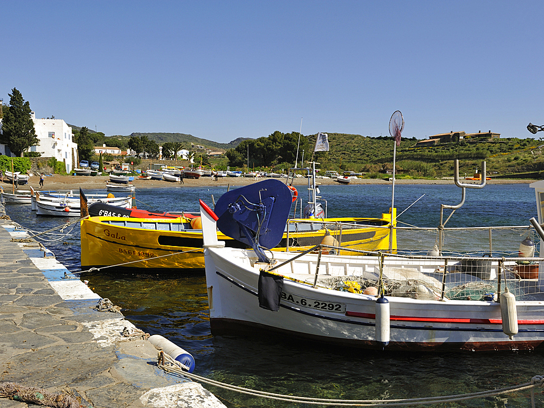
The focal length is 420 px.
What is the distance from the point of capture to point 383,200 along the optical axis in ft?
174

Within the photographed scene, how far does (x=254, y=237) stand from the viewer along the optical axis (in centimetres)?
742

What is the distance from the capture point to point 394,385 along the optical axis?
5763 mm

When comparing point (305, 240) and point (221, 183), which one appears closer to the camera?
point (305, 240)

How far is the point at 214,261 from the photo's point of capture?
7.01m

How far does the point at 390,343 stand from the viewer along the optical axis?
253 inches

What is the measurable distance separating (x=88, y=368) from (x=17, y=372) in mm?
649

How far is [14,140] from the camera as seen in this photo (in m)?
52.7

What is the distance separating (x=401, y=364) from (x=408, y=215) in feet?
98.0

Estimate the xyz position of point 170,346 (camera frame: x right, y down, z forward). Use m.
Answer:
(-1.20, 1.67, 4.90)

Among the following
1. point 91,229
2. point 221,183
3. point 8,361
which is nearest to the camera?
point 8,361

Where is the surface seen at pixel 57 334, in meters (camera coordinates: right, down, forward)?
(-2.59, 1.58, 5.07)

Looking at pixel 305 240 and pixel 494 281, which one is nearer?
pixel 494 281

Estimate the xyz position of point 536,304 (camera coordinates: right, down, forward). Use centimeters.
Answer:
(408, 154, 635)

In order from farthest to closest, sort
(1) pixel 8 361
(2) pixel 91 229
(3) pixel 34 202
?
1. (3) pixel 34 202
2. (2) pixel 91 229
3. (1) pixel 8 361

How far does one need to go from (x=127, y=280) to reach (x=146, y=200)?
36025mm

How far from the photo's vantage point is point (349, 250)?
20.9ft

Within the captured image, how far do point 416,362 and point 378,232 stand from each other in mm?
7418

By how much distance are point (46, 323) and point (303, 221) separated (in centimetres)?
610

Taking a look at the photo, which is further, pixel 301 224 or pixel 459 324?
pixel 301 224

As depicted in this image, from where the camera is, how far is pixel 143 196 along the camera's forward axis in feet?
169

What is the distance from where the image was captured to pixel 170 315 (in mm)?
8816

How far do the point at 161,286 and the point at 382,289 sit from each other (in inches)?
267
